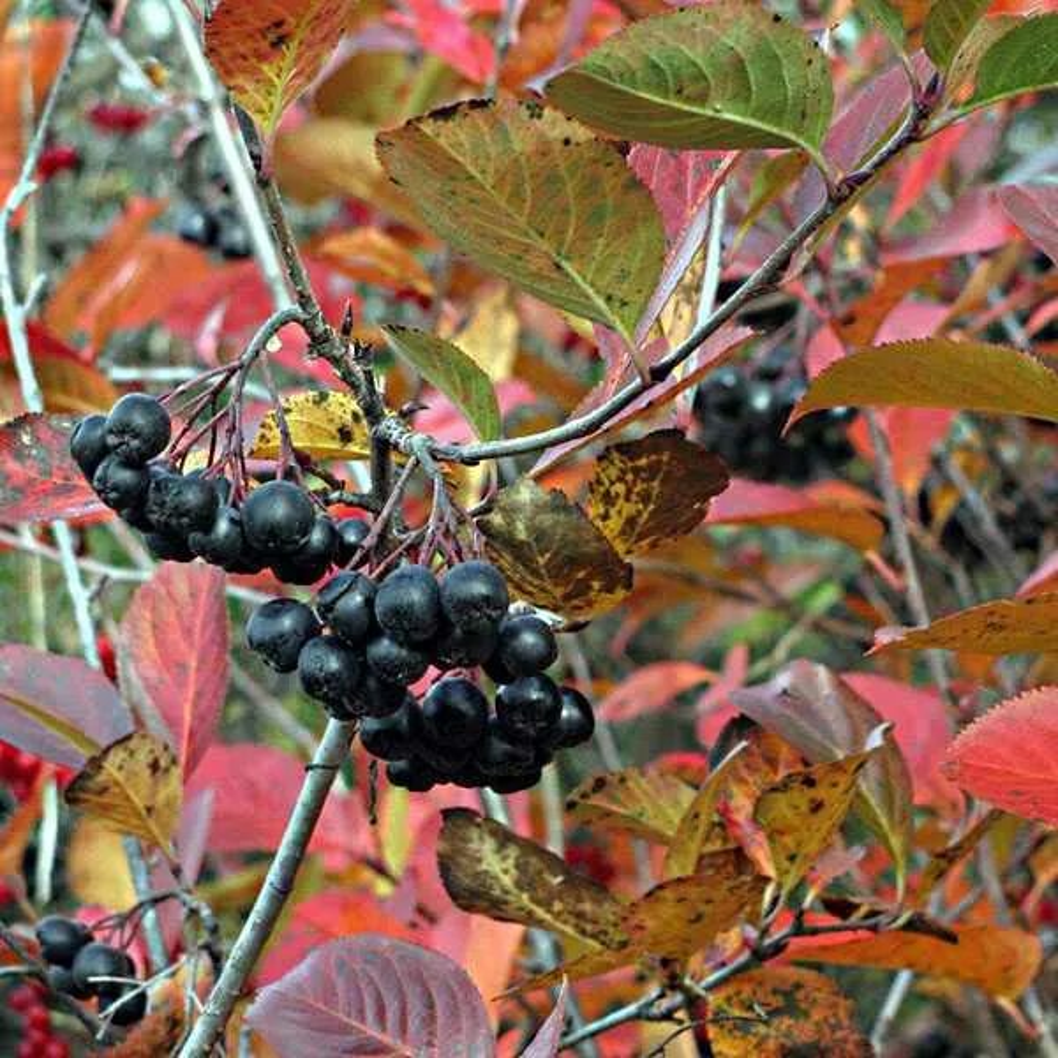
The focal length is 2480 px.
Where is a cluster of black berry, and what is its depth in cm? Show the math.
Position in the image: (420, 639)
Edge pixels: (261, 607), (586, 737)
Size in the image = √((586 − 261)² + (737 − 607)²) = 350 px
True size ≈ 4.2 cm
Distance from the camera = focal length × true size / size in the image = 2480 × 4.2 / 350 = 29.8 cm
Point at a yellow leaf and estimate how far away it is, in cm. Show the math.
Position in the image: (524, 882)
Edge pixels: (439, 840), (626, 937)
Size in the image = √((626 − 439)² + (937 − 840)²) = 211 px
True size ≈ 2.9 cm
Distance from the camera = focal length × true size / size in the image = 2480 × 2.9 / 211 = 34.1 cm
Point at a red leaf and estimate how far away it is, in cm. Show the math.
Position in the image: (372, 1004)
Edge pixels: (254, 1004), (484, 1005)
Size in the image = √((484 − 254)² + (1005 − 1004)²) = 230 px
True size ≈ 3.0 cm
Distance from the camera = focal length × true size / size in the image = 2480 × 3.0 / 230 = 32.3 cm
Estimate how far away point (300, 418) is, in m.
0.334
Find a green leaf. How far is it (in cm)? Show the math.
Position in the image: (533, 203)
Edge pixels: (402, 126), (656, 281)
Size in the image = √((656 − 402)² + (281 − 126)²) = 298 px
True size ≈ 3.5 cm
Distance from the camera = focal length × true size / size in the image = 2480 × 3.5 / 298 = 29.1 cm
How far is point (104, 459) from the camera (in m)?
0.310
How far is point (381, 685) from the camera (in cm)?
29.7
